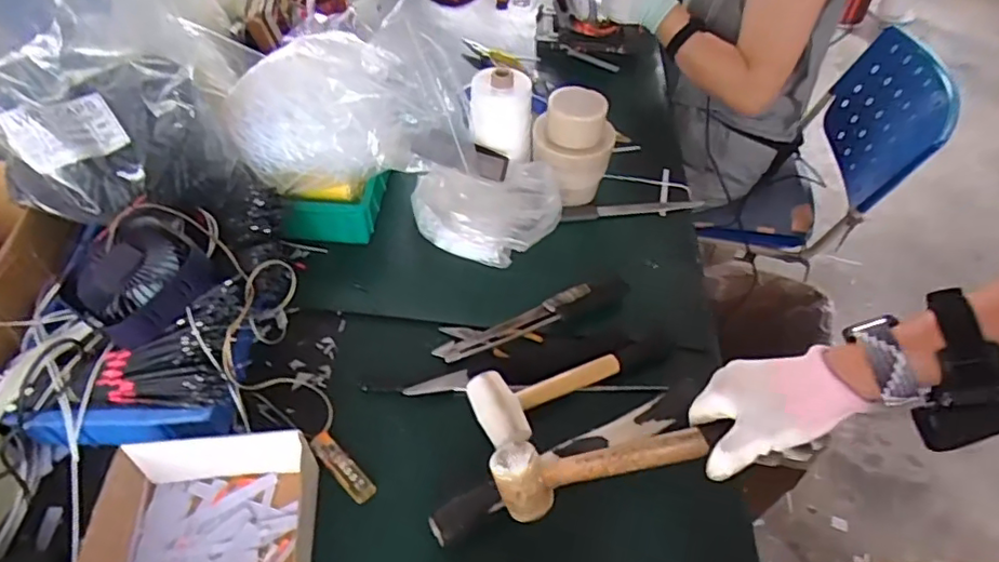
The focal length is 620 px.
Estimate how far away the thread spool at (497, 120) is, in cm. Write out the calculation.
Edge pixels: (501, 66), (499, 154)
Real size ≈ 12.3 cm
Apparent size = sqrt((501 - 499)^2 + (154 - 66)^2) = 88 px
Distance from the camera = focal length * real size / apparent size = 620 * 12.3 / 88 = 86.7 cm
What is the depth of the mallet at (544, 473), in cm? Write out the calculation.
Edge pixels: (501, 501), (696, 427)
Real size ≈ 17.6 cm
Apparent size = sqrt((696 - 501)^2 + (501 - 427)^2) = 209 px
Distance from the camera = focal length * real size / apparent size = 620 * 17.6 / 209 = 52.2 cm
